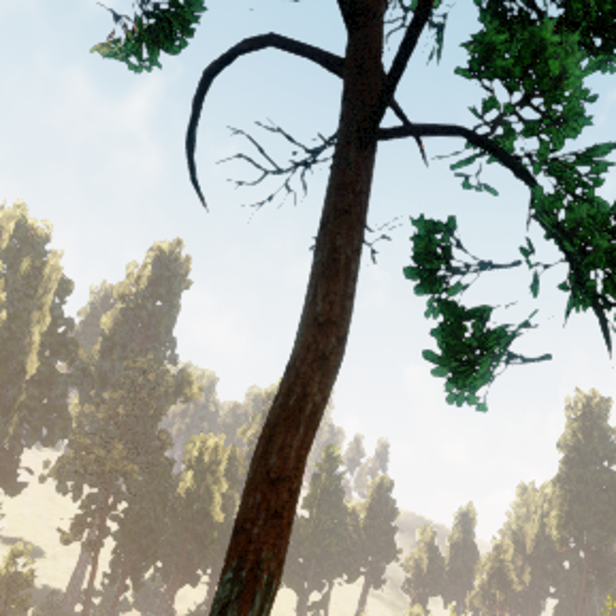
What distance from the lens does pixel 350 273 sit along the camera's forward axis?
7873mm

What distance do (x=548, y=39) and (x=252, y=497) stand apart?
575cm

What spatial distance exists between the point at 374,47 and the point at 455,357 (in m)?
3.98

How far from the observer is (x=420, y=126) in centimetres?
890

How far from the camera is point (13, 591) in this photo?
75.6m

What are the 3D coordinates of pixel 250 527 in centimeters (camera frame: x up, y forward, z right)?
(-220, 671, -52)

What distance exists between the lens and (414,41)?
6975 mm

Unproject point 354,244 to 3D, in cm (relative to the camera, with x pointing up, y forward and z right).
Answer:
(69, 802, 62)

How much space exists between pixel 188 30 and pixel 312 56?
2.17 meters

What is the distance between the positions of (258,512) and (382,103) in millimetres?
4547

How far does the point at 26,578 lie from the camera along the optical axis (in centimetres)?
7359

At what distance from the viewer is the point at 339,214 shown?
319 inches

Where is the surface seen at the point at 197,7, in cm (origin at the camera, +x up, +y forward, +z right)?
(423, 1084, -144)

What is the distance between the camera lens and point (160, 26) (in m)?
10.7

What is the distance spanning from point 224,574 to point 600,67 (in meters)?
10.8

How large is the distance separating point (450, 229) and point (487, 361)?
1925 millimetres

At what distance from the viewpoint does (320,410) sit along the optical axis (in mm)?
7360

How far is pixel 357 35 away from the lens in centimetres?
899
